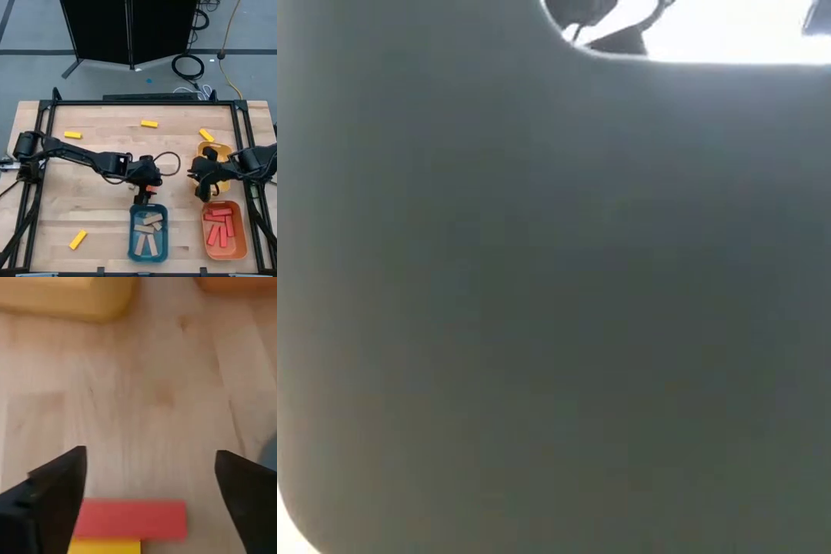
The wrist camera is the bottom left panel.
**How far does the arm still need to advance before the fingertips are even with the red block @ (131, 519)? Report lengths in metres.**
about 0.037 m

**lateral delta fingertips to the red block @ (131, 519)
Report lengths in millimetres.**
12 mm left

